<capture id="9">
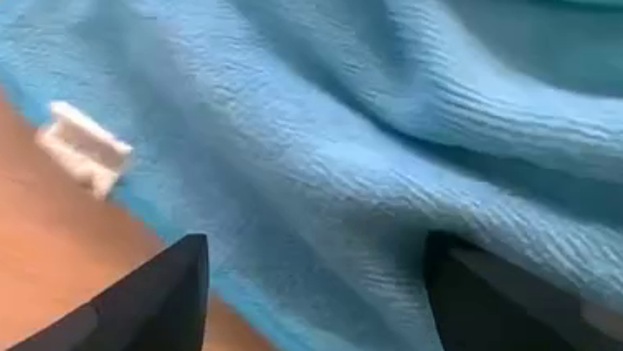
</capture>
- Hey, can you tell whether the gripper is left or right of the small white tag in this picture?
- Right
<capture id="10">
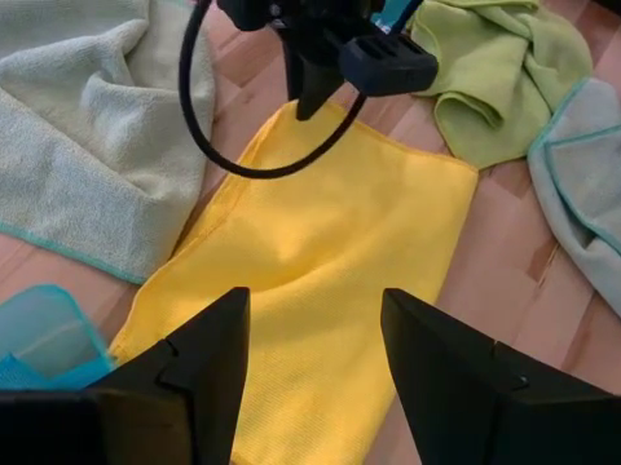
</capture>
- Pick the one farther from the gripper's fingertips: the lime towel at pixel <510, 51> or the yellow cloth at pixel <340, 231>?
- The lime towel
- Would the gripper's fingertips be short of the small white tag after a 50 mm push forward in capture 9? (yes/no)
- No
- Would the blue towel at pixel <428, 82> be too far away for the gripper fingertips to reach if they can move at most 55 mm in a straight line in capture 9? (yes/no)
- No
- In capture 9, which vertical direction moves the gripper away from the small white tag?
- Down
